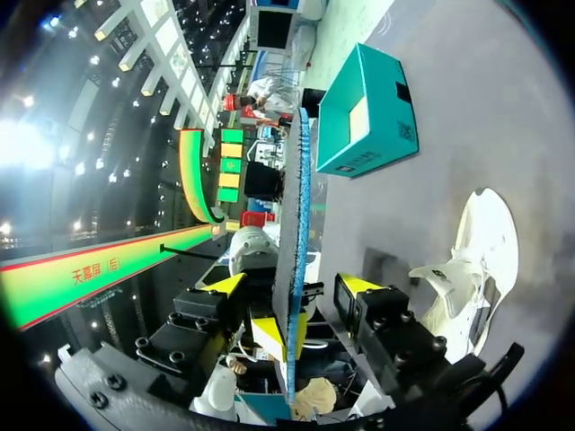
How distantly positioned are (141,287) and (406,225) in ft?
25.311

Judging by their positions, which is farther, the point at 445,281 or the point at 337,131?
the point at 337,131

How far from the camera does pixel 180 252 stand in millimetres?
6637

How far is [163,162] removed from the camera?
18.858ft

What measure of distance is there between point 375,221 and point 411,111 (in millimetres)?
315

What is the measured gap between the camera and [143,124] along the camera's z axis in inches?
167.19

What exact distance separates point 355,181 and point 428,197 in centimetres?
35.6

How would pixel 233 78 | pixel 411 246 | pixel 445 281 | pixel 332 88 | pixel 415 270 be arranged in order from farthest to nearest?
pixel 233 78
pixel 332 88
pixel 411 246
pixel 415 270
pixel 445 281

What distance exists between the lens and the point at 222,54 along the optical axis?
19.915 ft

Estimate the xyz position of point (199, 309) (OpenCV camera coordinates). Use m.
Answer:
(-0.042, 0.046, 0.069)

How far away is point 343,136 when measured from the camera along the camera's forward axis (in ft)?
2.256

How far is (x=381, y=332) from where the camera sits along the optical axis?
0.058m

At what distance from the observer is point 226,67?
6.537 m

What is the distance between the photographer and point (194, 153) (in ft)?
21.316

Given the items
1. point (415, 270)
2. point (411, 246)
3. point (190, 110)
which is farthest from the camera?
point (190, 110)

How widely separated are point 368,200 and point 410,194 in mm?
188

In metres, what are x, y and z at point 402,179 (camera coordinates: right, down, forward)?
(0.267, -0.066, 0.399)

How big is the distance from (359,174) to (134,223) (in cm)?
679.3

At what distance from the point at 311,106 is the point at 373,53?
1.606 m

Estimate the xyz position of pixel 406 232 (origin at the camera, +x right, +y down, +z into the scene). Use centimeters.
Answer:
(26.0, 5.8, 37.3)

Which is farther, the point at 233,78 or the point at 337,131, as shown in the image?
the point at 233,78

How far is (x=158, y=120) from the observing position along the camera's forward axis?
16.040 feet

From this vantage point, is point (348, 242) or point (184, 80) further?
point (184, 80)
